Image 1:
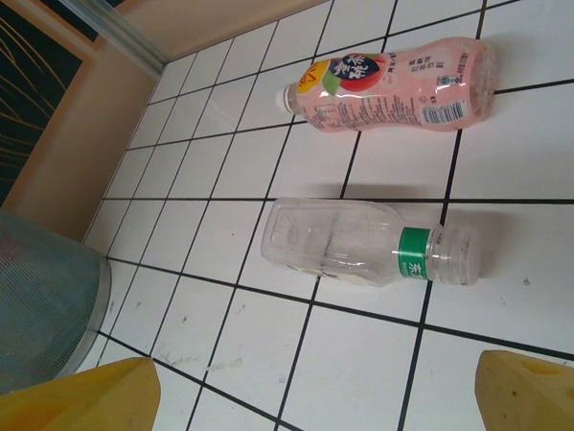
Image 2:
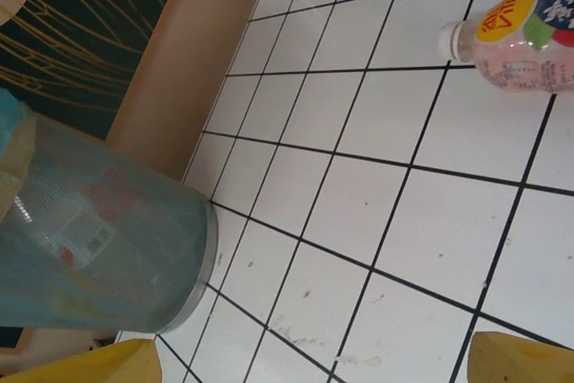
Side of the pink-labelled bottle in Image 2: right.
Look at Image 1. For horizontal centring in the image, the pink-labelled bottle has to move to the left.
